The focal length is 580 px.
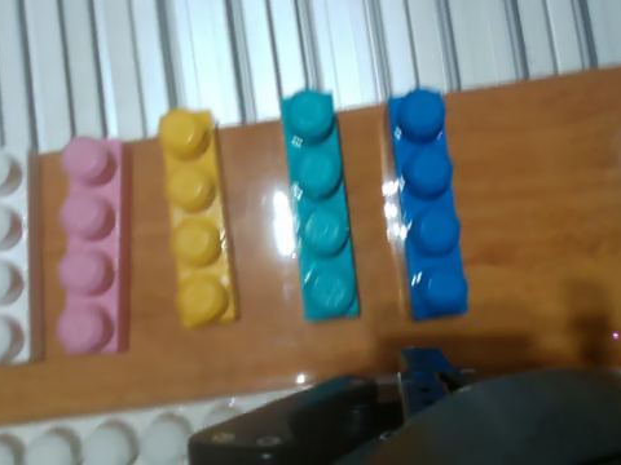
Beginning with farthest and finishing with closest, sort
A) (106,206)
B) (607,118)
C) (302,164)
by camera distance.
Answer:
(607,118) > (106,206) > (302,164)

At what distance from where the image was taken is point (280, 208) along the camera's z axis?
37.2 centimetres

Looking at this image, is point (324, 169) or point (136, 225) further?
point (136, 225)

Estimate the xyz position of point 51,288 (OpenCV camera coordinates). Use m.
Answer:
(-0.162, 0.035, 0.371)

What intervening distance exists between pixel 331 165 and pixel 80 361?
198 mm

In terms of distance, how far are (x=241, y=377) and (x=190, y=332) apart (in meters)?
0.042

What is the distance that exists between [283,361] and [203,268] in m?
0.077

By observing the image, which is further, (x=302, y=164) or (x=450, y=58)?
(x=450, y=58)

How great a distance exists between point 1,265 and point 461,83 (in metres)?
0.300

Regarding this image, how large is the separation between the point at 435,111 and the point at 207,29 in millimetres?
164

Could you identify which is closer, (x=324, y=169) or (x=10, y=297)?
(x=324, y=169)

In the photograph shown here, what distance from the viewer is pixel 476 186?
0.371 meters

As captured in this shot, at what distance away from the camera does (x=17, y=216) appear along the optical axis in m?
0.353

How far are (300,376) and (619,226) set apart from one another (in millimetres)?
222

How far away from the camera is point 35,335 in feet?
1.175

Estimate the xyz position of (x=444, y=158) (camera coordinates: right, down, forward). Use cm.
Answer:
(7.4, -4.1, 31.9)

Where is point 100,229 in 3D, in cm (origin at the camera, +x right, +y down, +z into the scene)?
(-12.1, -0.2, 34.1)

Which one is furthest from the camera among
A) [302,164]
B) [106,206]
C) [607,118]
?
[607,118]

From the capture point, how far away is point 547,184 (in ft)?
1.213

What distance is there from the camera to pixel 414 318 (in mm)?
364

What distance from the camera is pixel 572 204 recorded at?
14.50 inches

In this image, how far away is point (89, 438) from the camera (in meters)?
0.324

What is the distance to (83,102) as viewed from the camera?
384mm
